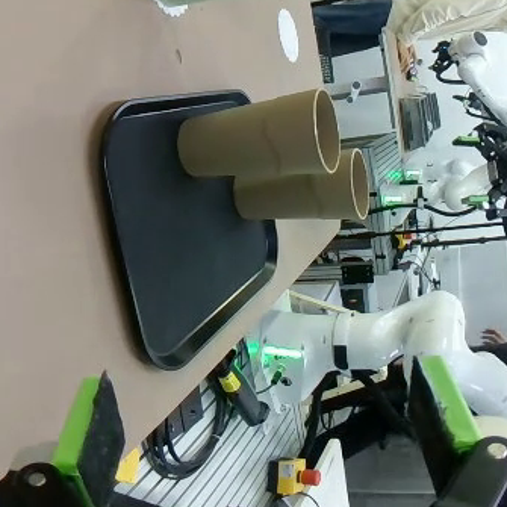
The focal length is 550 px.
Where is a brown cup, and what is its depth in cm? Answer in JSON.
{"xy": [282, 135], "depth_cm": 52.0}
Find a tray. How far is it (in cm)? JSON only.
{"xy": [194, 262], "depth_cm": 59.0}
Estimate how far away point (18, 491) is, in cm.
8.7
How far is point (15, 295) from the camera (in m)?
0.356
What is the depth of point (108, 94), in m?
0.476
